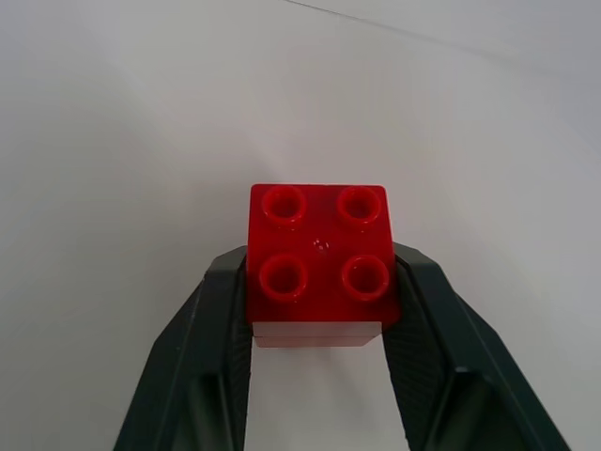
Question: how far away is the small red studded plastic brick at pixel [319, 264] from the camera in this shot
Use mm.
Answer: It's about 78 millimeters away.

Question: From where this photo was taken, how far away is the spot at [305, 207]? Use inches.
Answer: Roughly 3.1 inches from the viewpoint.

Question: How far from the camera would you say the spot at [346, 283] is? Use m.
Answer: It's roughly 0.073 meters from the lens.

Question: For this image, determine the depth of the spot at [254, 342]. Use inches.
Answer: Approximately 3.5 inches.

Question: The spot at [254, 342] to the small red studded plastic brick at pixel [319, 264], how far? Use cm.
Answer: 2.8 centimeters

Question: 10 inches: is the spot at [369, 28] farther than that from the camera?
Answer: nope

